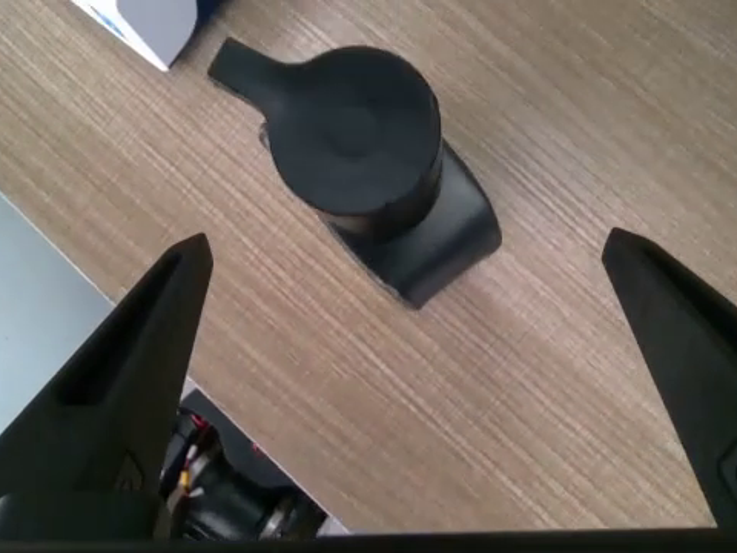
[INFO] sensor-to-pixel (412, 452) distance: 22 cm
[INFO] sensor-to-pixel (647, 37) distance: 21 cm
[INFO] sensor-to-pixel (547, 135) distance: 22 cm
[INFO] sensor-to-pixel (633, 288) distance: 11 cm
[INFO] sensor-to-pixel (188, 281) distance: 11 cm
[INFO] sensor-to-pixel (335, 352) distance: 22 cm
[INFO] camera-to-pixel (287, 421) distance: 23 cm
[INFO] Euclidean pixel (188, 281)–pixel (335, 352): 13 cm
